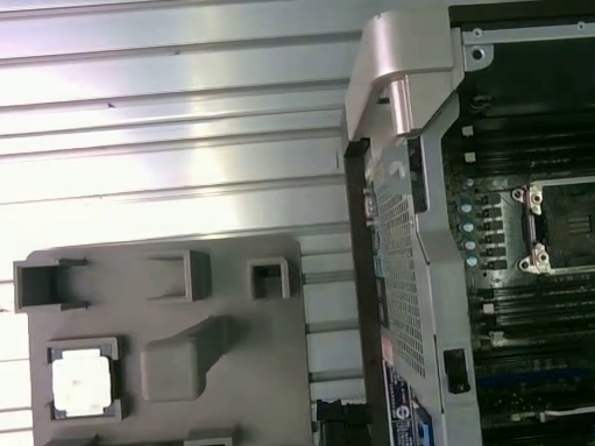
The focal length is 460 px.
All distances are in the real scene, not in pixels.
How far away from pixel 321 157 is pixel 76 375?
0.835ft

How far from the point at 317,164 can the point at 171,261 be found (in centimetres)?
14.1

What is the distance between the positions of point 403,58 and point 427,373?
5.93 inches

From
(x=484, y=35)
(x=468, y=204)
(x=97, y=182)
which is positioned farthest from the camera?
(x=97, y=182)

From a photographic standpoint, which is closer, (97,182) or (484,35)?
(484,35)

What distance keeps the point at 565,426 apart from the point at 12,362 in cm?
44.0

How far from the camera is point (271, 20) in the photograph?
0.39 metres

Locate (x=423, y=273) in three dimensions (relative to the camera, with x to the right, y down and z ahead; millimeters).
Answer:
(59, 23, 212)

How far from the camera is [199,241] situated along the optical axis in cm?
37.4

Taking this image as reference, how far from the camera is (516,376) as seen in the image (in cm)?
34.3

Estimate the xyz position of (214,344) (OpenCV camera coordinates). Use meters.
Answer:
(-0.056, 0.082, 0.310)

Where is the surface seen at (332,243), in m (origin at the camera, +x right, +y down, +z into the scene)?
(0.029, 0.017, 0.376)

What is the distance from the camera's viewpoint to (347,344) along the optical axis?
36.8 centimetres

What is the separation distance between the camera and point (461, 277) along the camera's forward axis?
0.668ft

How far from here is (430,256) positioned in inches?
8.20

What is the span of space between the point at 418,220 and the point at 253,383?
0.21m

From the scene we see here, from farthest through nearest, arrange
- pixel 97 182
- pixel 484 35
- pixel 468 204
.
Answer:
1. pixel 97 182
2. pixel 468 204
3. pixel 484 35

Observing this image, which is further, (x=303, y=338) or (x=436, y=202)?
(x=303, y=338)

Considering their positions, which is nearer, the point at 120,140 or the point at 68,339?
the point at 68,339

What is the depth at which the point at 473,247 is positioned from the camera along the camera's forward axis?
350mm

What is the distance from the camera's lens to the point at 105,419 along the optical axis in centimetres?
34.7

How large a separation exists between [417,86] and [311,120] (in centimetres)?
17.6

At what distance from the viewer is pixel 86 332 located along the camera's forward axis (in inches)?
14.37
